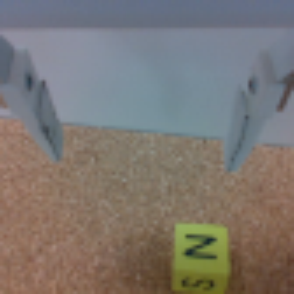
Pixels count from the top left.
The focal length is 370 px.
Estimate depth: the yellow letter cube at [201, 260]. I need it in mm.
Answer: 237
